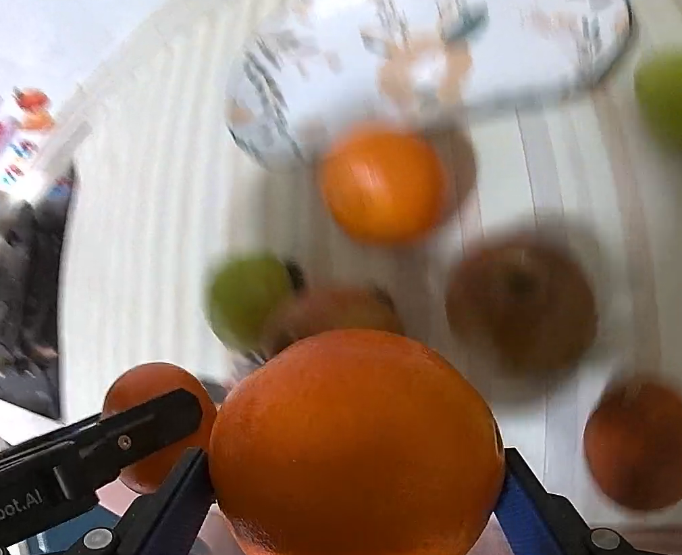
<question>Tell me the depth offset from the dark orange fruit at column 643, row 444 to point column 256, row 82. [cm] Answer in a sentence.</question>
<answer>Along the viewing axis, point column 256, row 82 lies beyond the dark orange fruit at column 643, row 444 by 18.7 cm.</answer>
<question>Given point column 153, row 107 and point column 649, row 142, return the one closer to the camera. Answer in a sentence.</question>
<answer>Looking at point column 153, row 107 and point column 649, row 142, what sits nearer the lens is point column 649, row 142.</answer>
<question>How much depth separates point column 192, row 407 from point column 235, row 51, in cm? Answer in a sentence.</question>
<answer>The difference in camera distance, point column 235, row 51 minus point column 192, row 407, is 20.4 cm.</answer>
<question>What is the depth value of point column 636, row 153, in cm? Answer in a sentence.</question>
<answer>The image puts point column 636, row 153 at a depth of 16.7 cm.</answer>
<question>Please tell me the depth of point column 541, row 88 as seen from the camera. [cm] Answer in a sentence.</question>
<answer>The distance from the camera to point column 541, row 88 is 18.7 cm.</answer>
<question>I'd like to know the distance between the dark orange fruit at column 643, row 444 and point column 192, row 407. [cm] Answer in a sentence.</question>
<answer>A string stretched from the dark orange fruit at column 643, row 444 to point column 192, row 407 would measure 17.2 cm.</answer>
